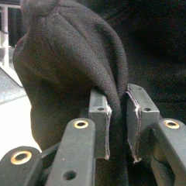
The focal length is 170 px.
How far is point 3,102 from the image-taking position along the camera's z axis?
1.361 meters

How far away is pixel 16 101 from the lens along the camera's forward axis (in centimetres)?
141.8

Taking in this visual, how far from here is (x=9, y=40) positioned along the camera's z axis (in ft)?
6.392

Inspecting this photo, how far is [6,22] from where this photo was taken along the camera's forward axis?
61.73 inches

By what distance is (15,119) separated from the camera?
49.35 inches
